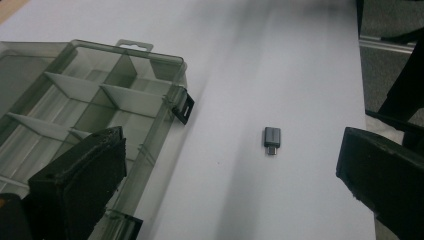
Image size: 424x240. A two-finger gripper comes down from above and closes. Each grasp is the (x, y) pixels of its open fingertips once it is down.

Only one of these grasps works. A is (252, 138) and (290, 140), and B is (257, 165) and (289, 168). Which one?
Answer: A

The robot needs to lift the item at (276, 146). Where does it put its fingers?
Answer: [[252, 140], [291, 144]]

